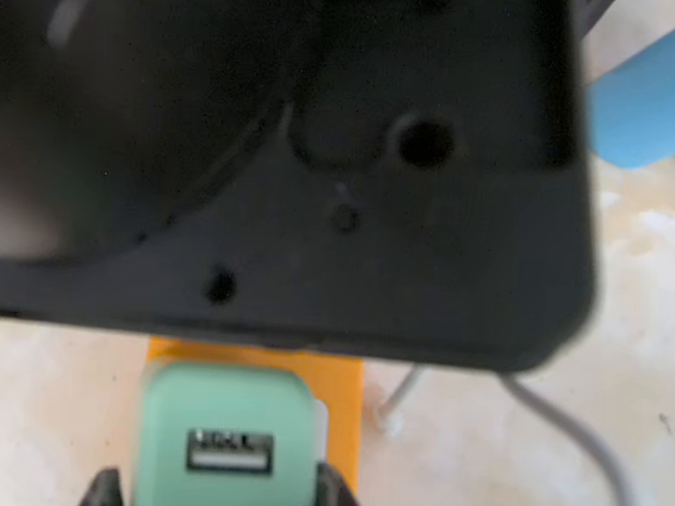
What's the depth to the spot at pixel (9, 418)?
14.4 cm
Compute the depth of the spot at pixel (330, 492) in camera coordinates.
9.6 cm
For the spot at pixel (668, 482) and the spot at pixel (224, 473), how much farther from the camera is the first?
10.2 cm
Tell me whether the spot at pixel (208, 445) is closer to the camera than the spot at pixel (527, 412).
yes
